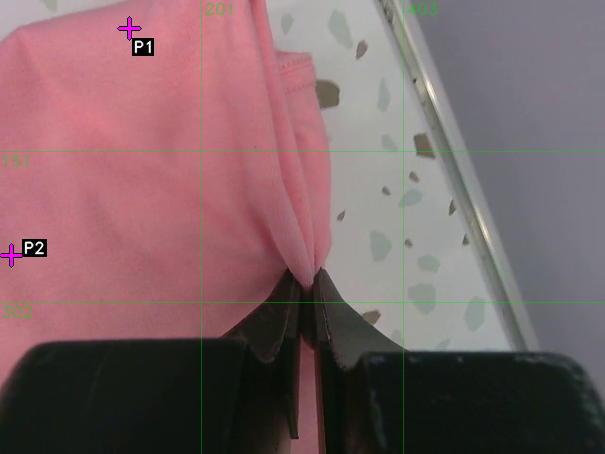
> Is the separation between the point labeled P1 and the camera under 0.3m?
yes
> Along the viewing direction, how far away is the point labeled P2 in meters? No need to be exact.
0.13m
